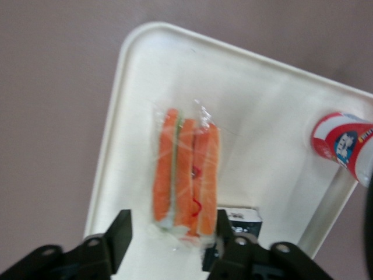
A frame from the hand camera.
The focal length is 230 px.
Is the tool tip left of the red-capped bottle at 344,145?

Yes.

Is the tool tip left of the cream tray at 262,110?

Yes.

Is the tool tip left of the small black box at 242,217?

Yes.

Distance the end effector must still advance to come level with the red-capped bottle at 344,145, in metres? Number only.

0.041

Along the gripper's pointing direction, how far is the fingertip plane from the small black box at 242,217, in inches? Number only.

3.0

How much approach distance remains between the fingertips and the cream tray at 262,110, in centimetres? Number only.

7.7

